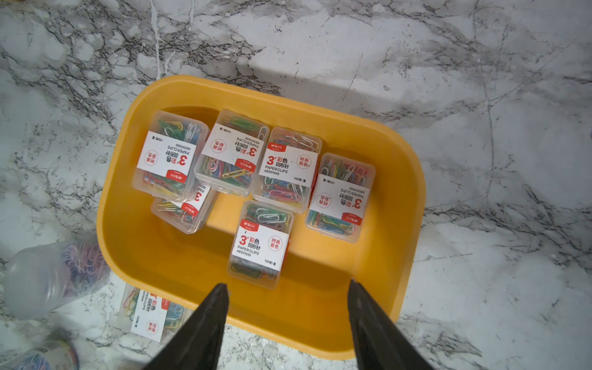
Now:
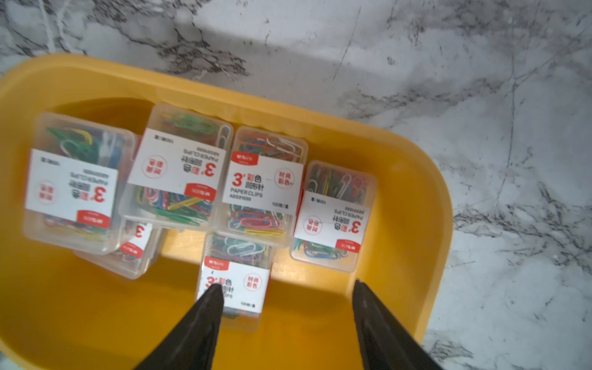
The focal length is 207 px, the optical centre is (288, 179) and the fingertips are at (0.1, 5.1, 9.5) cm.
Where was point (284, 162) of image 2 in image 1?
[304, 151]
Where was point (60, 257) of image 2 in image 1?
[143, 211]
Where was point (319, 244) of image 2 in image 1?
[329, 216]
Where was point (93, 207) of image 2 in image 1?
[178, 168]
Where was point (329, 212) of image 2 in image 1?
[336, 190]
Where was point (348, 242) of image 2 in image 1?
[351, 215]
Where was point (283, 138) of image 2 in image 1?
[304, 136]
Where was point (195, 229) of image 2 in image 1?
[239, 190]
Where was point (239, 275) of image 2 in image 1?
[265, 236]
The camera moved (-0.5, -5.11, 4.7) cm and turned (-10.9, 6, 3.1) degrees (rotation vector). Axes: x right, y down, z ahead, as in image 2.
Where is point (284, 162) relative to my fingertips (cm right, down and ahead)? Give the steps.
Same point in image 1: (304, 151)
Lens distortion: small
Corrected for the turn = (304, 151) rotated by (10.9, -6, -3.1) degrees = (280, 109)
Disparity in y = 109 − 162 = -53 px
Pixels from centre = 109 − 179 = -70 px
Depth = (focal length × move down − pixels from centre × move ahead) / disparity = (207 × (-5.11) − (-70) × 4.7) / (-53) = (-1057.77 − (-329)) / (-53) = -728.77 / (-53) = 13.8 cm
Right of the camera = (x − centre x) × depth / focal length = (284 − 288) × 13.8 / 207 = -0.3 cm
Down from the camera = (y − centre y) × depth / focal length = (162 − 179) × 13.8 / 207 = -1.1 cm
Offset = (right, down, depth) − fingertips = (-0.3, -1.1, 13.8) − (0.1, 5.1, 9.5) = (-0.4, -6.2, 4.3) cm
If I closed now, would that point be between the fingertips? no
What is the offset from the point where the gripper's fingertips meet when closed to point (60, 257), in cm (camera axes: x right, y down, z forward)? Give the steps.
Same point in image 1: (143, 211)
Lens distortion: small
Corrected for the turn = (143, 211) rotated by (10.9, -6, -3.1) degrees = (112, 181)
Disparity in y = 181 − 257 = -76 px
Pixels from centre = 181 − 179 = 2 px
Depth = (focal length × move down − pixels from centre × move ahead) / disparity = (207 × (-5.11) − 2 × 4.7) / (-76) = (-1057.77 − 9.4) / (-76) = -1067.17 / (-76) = 14.0 cm
Right of the camera ≈ -15.4 cm
Down from the camera ≈ 5.0 cm
Offset = (right, down, depth) − fingertips = (-15.4, 5.0, 14.0) − (0.1, 5.1, 9.5) = (-15.5, -0.1, 4.5) cm
If I closed now, would that point be between the fingertips? no
